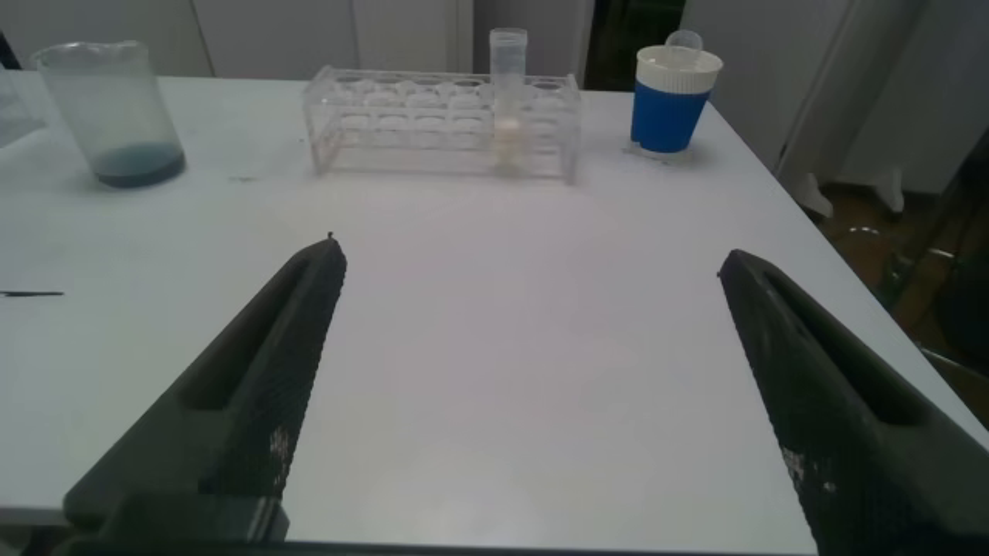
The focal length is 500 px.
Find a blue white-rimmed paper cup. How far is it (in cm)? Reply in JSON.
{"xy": [674, 85], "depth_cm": 45.1}
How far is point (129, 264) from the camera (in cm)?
35.4
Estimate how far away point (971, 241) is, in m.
1.38
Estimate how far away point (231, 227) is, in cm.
39.2
